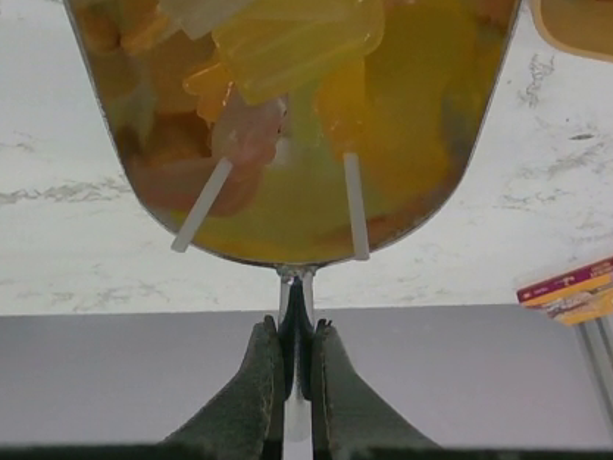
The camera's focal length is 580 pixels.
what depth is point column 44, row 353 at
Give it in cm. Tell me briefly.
From where the picture was taken, point column 44, row 353 is about 50.3 centimetres away.
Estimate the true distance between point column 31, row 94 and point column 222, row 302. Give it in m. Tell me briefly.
The distance of point column 31, row 94 from point column 222, row 302 is about 0.274 metres.
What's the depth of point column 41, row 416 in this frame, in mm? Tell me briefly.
Point column 41, row 416 sits 480 millimetres from the camera.
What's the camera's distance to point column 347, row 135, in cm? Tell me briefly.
The z-distance from the camera to point column 347, row 135 is 12.2 centimetres.
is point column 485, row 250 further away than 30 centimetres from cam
yes
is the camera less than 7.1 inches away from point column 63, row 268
no
